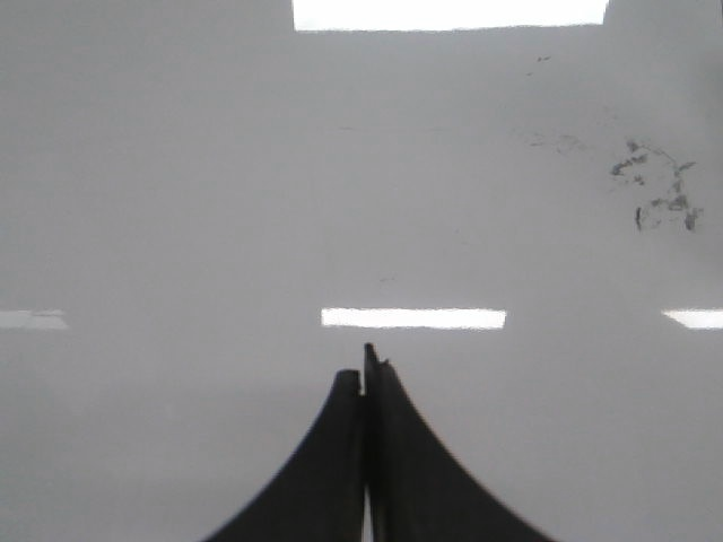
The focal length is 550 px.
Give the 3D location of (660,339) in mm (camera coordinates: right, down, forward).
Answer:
(176, 47, 326)

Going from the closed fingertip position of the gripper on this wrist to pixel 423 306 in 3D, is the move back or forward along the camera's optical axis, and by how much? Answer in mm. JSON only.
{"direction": "forward", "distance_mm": 223}

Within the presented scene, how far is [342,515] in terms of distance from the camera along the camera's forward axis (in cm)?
6.7

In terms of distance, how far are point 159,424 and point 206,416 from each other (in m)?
0.03

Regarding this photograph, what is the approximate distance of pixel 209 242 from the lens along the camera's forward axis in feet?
1.16

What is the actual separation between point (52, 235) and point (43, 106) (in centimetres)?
8.9

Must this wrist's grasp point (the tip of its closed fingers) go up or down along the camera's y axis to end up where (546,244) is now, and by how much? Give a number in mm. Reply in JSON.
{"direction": "up", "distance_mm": 40}

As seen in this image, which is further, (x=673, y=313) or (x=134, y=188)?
(x=134, y=188)

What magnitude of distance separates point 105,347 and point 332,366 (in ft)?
0.46

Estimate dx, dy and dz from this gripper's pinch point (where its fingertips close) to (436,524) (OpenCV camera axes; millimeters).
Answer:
(6, -2, -53)

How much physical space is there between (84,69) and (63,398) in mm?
214

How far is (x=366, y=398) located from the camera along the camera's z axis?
0.331 ft

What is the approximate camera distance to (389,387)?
10.2 cm

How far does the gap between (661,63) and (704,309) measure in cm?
15.9

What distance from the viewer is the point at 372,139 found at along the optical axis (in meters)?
0.36

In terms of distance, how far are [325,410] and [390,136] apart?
28.8 cm

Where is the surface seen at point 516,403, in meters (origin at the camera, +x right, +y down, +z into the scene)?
(0.093, 0.085, 0.326)

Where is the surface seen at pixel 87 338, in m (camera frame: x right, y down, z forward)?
(-0.166, 0.049, 0.343)

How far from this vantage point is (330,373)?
0.33 meters

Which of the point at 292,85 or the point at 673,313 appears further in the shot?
the point at 292,85

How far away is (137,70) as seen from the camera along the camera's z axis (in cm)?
37.5

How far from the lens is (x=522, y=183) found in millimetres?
350

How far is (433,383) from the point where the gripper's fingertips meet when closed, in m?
0.22

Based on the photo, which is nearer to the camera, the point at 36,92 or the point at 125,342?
the point at 125,342

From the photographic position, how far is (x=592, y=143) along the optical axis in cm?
35.2
